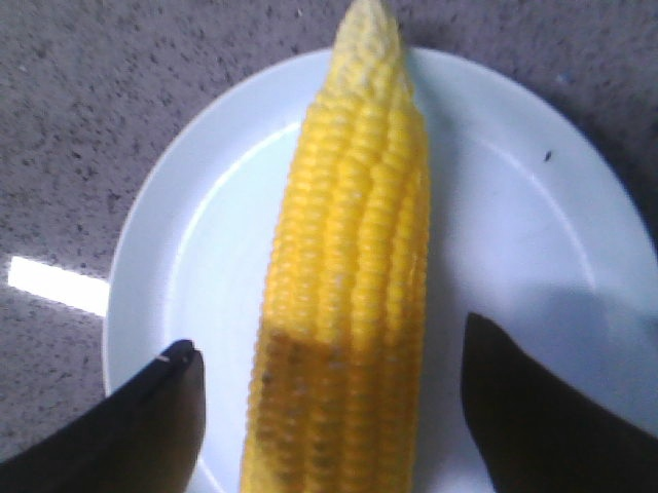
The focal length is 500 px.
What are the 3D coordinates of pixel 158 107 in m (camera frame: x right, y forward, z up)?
(-0.072, 0.221, 0.055)

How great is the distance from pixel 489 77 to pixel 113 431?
4.91 inches

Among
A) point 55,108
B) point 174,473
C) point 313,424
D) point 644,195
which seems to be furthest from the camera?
point 55,108

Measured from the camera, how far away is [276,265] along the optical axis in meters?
0.133

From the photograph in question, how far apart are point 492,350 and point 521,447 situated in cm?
1.9

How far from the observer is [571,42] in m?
0.152

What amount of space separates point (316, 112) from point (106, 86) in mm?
141

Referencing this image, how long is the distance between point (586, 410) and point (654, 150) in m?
0.094

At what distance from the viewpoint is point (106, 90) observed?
235 mm

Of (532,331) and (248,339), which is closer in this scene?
(532,331)

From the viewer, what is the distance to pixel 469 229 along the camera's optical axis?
156 millimetres

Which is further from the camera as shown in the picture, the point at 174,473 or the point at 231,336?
the point at 231,336

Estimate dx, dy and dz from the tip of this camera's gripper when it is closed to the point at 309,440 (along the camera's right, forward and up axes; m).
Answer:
(-0.007, 0.000, -0.015)

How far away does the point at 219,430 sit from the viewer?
0.186 m

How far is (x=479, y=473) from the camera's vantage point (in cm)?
14.7

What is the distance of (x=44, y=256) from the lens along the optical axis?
23.9 cm

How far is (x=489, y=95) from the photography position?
0.143 meters

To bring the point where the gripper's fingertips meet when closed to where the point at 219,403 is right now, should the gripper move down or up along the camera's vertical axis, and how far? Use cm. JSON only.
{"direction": "down", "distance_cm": 3.0}

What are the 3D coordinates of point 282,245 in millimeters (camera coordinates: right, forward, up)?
(-11, 133, -3)

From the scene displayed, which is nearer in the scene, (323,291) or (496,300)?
(323,291)

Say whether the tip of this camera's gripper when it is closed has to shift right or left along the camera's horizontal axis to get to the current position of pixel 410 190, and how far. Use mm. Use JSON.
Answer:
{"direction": "right", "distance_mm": 19}

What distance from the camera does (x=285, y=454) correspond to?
119 mm

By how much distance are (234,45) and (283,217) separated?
104mm

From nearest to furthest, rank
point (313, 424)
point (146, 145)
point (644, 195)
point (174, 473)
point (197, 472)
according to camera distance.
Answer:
point (174, 473) < point (313, 424) < point (644, 195) < point (197, 472) < point (146, 145)

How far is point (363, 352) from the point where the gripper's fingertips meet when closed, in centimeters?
0.8

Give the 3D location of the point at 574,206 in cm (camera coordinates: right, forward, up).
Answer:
(6.7, 13.8, 0.7)

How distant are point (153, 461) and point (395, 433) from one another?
56 millimetres
